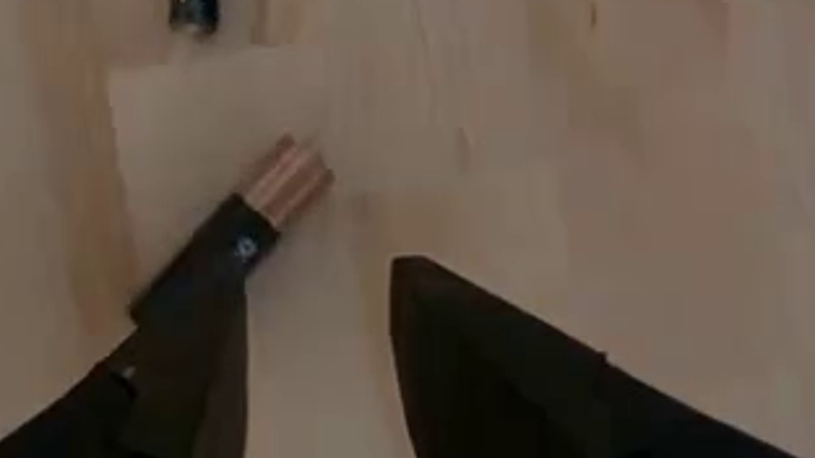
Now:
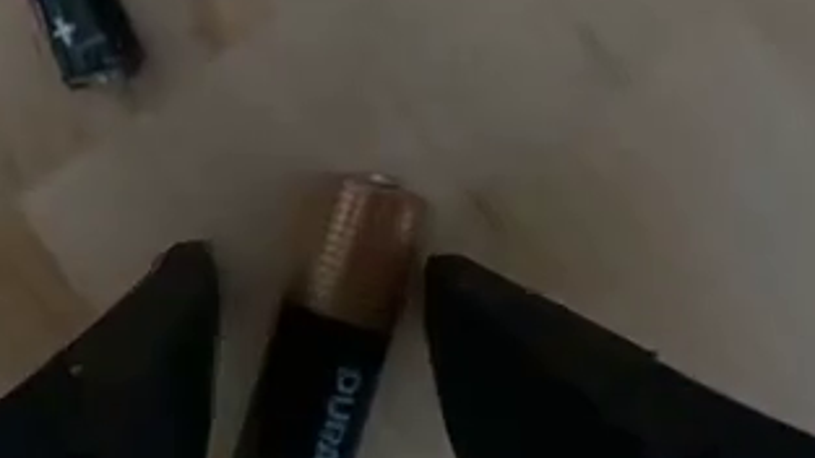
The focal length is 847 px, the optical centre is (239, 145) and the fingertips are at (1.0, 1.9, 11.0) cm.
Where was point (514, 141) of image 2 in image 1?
[398, 174]
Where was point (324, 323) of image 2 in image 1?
[248, 211]
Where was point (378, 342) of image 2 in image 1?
[273, 233]
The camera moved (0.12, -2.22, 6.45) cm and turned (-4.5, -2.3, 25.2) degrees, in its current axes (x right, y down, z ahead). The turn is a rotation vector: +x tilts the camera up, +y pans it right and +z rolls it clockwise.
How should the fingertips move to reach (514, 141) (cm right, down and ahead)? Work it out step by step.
Match in image 1: (398, 174)
Lens distortion: small
Corrected for the turn = (398, 174) rotated by (4.5, 2.3, -25.2) degrees = (416, 31)
Disparity in y = 31 - 141 = -110 px
Pixels from centre = 31 - 145 = -114 px
Depth = (focal length · move down - pixels from centre · move ahead) / disparity = (847 · (-2.22) - (-114) · 6.45) / (-110) = (-1880.34 - (-735.3)) / (-110) = -1145.04 / (-110) = 10.4 cm
Right of the camera = (x - centre x) · depth / focal length = (514 - 239) · 10.4 / 847 = 3.4 cm
Down from the camera = (y - centre y) · depth / focal length = (141 - 145) · 10.4 / 847 = 0.0 cm
From the fingertips = (right, down, depth) - fingertips = (3.4, 0.0, 10.4) - (1.0, 1.9, 11.0) = (2.4, -1.9, -0.6) cm
Would the fingertips close on that exact spot? no
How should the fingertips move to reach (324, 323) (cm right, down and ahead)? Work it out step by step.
Match in image 1: (248, 211)
Lens distortion: small
Corrected for the turn = (248, 211) rotated by (4.5, 2.3, -25.2) degrees = (294, 129)
Disparity in y = 129 - 323 = -194 px
Pixels from centre = 129 - 145 = -16 px
Depth = (focal length · move down - pixels from centre · move ahead) / disparity = (847 · (-2.22) - (-16) · 6.45) / (-194) = (-1880.34 - (-103.2)) / (-194) = -1777.14 / (-194) = 9.2 cm
Right of the camera = (x - centre x) · depth / focal length = (324 - 239) · 9.2 / 847 = 0.9 cm
Down from the camera = (y - centre y) · depth / focal length = (323 - 145) · 9.2 / 847 = 1.9 cm
From the fingertips = (right, down, depth) - fingertips = (0.9, 1.9, 9.2) - (1.0, 1.9, 11.0) = (-0.1, 0.0, -1.8) cm
Would the fingertips close on that exact spot? yes
